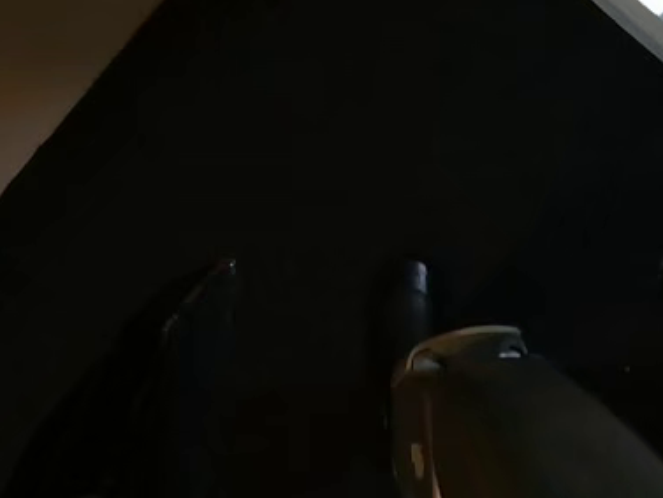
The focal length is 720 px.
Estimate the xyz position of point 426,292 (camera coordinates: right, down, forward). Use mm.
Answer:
(81, 37, 607)

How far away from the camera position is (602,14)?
1.907 feet

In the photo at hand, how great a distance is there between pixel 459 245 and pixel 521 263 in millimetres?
56

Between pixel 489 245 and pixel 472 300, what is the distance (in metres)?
0.050

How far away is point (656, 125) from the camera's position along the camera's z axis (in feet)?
1.933

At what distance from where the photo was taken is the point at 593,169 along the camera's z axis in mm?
597

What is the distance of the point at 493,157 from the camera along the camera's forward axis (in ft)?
1.970

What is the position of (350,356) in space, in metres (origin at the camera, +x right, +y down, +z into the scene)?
(0.018, 0.093, 0.628)

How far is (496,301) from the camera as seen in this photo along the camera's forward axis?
614 mm

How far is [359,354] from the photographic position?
2.058 ft

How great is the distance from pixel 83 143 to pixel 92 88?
46mm

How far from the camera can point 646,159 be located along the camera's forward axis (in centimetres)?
59.3

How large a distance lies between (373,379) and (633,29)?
375mm

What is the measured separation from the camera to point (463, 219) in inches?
23.89

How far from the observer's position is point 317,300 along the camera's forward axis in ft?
2.044

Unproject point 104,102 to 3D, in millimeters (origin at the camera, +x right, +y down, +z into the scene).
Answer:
(-188, -122, 617)
